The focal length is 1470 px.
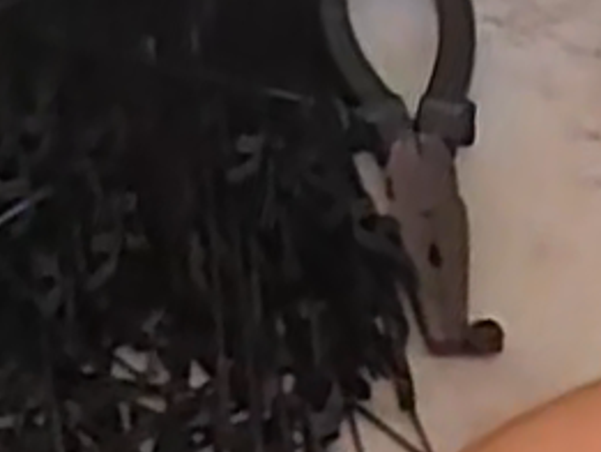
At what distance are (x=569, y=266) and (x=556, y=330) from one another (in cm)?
2.5

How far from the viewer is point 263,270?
42.2 cm

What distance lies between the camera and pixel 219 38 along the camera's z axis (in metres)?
0.480

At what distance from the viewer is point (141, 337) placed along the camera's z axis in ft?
1.358

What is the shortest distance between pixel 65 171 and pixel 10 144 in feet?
0.072

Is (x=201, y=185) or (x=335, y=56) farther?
(x=335, y=56)

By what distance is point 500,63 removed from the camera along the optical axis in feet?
1.633

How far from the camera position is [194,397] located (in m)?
0.406

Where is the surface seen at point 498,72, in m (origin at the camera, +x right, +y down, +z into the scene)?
(0.067, -0.052, 0.494)

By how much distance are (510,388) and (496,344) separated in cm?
1.3

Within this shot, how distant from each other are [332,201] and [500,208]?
55mm

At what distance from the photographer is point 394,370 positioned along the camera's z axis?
0.406m

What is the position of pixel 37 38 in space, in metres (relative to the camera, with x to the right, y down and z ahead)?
(-0.085, -0.061, 0.476)

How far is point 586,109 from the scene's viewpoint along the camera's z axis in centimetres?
48.4

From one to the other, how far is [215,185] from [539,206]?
102 millimetres

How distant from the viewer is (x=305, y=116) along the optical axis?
452mm

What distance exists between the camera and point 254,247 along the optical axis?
42.5cm

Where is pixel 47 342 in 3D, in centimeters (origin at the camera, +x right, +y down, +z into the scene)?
(-7.0, 3.2, 40.7)

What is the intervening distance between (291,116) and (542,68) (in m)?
0.100
